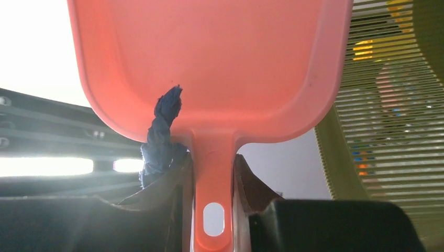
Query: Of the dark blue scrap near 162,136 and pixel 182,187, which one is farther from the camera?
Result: The dark blue scrap near 162,136
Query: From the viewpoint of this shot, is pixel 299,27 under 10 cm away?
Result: No
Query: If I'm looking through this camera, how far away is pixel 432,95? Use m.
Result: 0.181 m
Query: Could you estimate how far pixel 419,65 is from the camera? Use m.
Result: 0.194 m
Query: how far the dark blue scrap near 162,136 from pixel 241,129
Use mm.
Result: 45 mm
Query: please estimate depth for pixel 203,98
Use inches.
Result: 6.0 in
